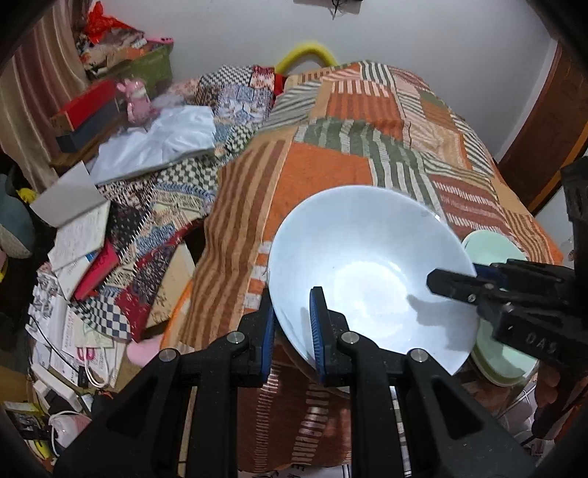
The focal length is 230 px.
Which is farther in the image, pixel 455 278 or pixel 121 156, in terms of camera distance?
pixel 121 156

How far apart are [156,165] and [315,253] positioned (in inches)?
19.77

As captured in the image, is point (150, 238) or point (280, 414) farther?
point (150, 238)

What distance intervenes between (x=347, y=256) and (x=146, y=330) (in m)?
0.348

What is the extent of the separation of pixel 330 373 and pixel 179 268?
31.3 cm

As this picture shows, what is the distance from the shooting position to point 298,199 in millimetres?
237

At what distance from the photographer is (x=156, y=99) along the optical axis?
708 millimetres

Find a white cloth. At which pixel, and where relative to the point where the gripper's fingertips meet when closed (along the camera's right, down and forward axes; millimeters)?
(158, 140), offset (-381, -306, 373)

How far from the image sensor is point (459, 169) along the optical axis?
0.352 metres

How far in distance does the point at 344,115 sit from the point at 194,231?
1.153ft

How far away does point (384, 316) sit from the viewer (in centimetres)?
14.8

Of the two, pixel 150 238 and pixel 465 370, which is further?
pixel 150 238

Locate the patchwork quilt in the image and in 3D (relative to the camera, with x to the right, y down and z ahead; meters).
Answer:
(368,121), at (0.138, -0.217, 0.369)

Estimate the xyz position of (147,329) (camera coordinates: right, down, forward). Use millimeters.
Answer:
(-248, 155, 299)

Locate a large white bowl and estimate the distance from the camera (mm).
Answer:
(371,272), 168 mm

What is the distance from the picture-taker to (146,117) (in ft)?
2.058

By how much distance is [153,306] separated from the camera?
11.82 inches

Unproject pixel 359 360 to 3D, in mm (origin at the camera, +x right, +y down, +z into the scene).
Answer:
(21, 40, 64)

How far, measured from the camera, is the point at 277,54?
1.149 metres

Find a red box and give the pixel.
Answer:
(88, 106)

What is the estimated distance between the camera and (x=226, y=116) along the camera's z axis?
2.463 feet

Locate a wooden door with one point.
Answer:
(544,140)
